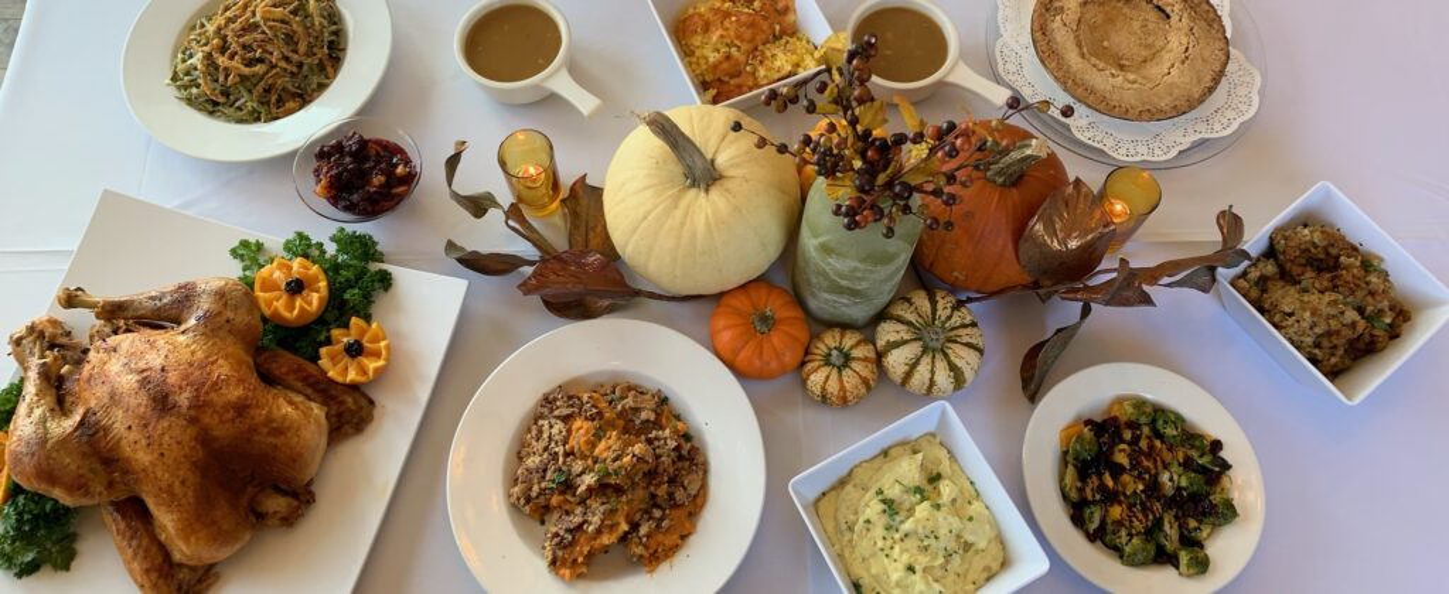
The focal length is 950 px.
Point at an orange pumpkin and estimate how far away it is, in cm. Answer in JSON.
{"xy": [988, 215], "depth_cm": 80.2}
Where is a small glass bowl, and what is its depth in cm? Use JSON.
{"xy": [333, 135], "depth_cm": 92.3}
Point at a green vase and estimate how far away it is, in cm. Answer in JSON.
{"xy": [848, 262], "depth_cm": 73.9}
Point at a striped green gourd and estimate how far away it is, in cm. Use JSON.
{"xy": [928, 342], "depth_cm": 82.0}
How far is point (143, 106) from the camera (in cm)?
90.9
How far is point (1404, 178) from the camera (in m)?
0.953
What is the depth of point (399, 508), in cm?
81.8
